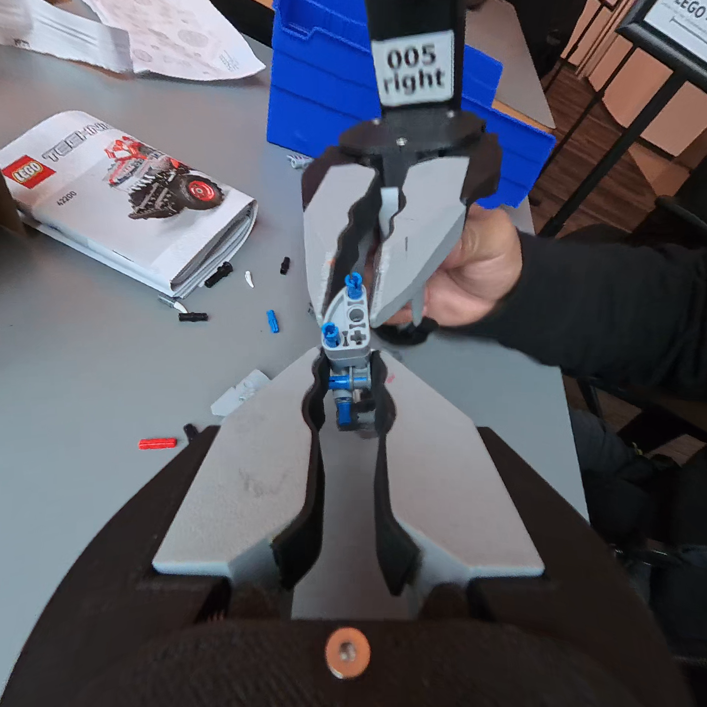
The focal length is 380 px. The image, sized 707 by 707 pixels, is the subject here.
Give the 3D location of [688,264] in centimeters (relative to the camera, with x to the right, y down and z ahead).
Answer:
(27.2, -6.8, 31.9)

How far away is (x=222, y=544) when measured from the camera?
0.210 ft

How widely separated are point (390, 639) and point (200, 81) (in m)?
0.529

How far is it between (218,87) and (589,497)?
56.4cm

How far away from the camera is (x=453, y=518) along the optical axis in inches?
2.73

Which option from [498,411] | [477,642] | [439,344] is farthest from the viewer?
[439,344]

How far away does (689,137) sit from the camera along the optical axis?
14.120ft

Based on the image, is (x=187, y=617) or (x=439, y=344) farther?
(x=439, y=344)

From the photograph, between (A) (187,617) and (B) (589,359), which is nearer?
(A) (187,617)

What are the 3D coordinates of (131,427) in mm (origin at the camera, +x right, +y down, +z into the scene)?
(-109, 38, 181)

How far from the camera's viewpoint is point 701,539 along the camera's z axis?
0.264 m

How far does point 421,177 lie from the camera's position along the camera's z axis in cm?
16.9

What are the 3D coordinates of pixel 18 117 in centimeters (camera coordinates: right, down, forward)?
(-24.6, -16.9, 29.5)

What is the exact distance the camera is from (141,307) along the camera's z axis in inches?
8.95

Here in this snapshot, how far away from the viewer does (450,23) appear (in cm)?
18.8

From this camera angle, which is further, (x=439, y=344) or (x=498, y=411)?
(x=439, y=344)

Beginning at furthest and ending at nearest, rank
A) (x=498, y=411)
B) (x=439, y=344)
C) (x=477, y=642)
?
1. (x=439, y=344)
2. (x=498, y=411)
3. (x=477, y=642)

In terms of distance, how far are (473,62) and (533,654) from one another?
0.629m

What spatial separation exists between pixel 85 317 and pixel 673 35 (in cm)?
84.6

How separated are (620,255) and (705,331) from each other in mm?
91

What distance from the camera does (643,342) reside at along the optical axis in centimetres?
31.4

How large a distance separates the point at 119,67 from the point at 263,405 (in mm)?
423

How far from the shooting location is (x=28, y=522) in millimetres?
144
